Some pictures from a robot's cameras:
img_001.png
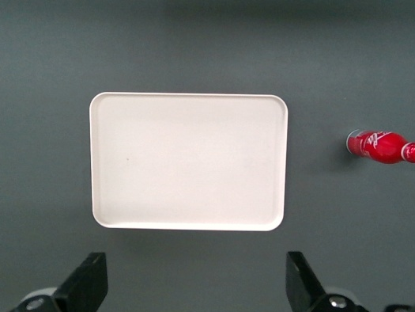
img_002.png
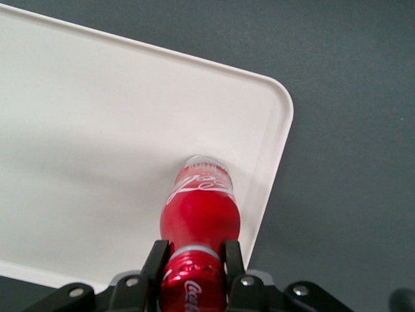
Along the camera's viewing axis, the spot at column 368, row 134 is 11.7 in out.
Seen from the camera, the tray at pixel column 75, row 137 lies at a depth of 11.2 in.
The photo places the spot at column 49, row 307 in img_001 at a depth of 4.0 in.
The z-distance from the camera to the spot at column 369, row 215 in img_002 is 12.1 in.
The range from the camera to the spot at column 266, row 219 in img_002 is 12.1 in.
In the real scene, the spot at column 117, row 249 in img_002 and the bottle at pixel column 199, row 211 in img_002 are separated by 7.0 in, point to point.
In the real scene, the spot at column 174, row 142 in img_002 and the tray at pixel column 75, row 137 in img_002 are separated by 3.6 in, point to point.
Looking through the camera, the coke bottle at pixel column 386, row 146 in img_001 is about 17.7 in away.
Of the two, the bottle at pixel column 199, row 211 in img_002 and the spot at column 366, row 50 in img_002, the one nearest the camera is the bottle at pixel column 199, row 211 in img_002.
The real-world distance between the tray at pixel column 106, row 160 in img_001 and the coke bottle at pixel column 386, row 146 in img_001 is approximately 19.2 in.
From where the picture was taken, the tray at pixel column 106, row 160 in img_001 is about 23.5 in away.
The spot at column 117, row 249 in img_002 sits 12.0 in from the camera.
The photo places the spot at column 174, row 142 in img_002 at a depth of 11.3 in.
